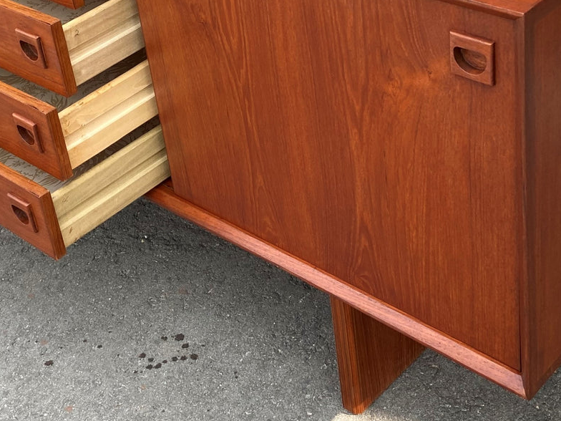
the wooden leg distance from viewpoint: 2.26 m.
